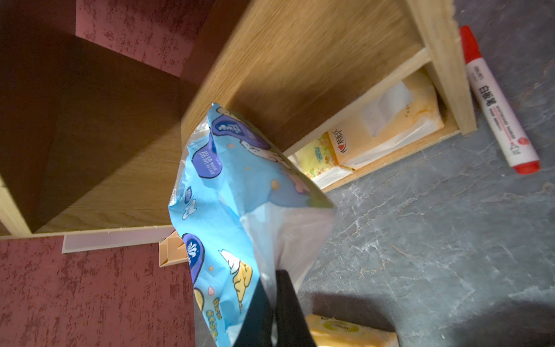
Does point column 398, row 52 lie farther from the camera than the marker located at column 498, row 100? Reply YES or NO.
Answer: NO
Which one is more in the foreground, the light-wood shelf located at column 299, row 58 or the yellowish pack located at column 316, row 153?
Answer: the light-wood shelf
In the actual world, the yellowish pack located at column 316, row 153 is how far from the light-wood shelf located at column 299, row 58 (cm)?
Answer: around 11.8 cm
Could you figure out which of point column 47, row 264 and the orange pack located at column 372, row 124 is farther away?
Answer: point column 47, row 264
